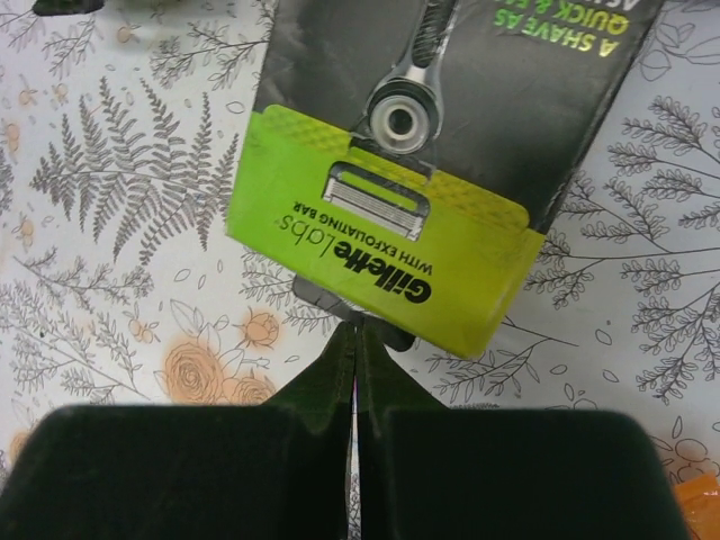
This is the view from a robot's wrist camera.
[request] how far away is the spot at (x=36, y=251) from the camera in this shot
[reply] It's about 27.9 centimetres away.
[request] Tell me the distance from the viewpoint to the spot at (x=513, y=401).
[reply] Estimated at 18.1 centimetres.
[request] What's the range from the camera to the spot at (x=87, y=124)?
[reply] Estimated at 25.1 centimetres.
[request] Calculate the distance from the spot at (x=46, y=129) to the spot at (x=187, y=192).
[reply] Around 11.4 centimetres.
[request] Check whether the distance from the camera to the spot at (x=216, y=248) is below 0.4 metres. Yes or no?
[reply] yes
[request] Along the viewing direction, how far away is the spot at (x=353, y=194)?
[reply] Its depth is about 13.8 centimetres.
